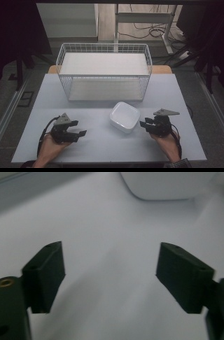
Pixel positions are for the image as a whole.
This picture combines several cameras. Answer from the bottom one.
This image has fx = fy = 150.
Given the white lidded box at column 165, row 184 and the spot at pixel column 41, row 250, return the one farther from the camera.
The white lidded box at column 165, row 184.

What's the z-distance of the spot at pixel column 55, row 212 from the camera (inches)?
Approx. 6.7 inches.

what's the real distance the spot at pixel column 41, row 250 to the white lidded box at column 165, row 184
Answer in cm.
Approx. 18.2 centimetres.

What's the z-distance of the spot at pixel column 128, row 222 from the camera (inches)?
Approx. 7.5 inches.

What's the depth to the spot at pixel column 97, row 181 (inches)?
Approx. 8.6 inches.

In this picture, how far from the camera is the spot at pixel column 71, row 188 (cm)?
Approx. 19.8 centimetres.

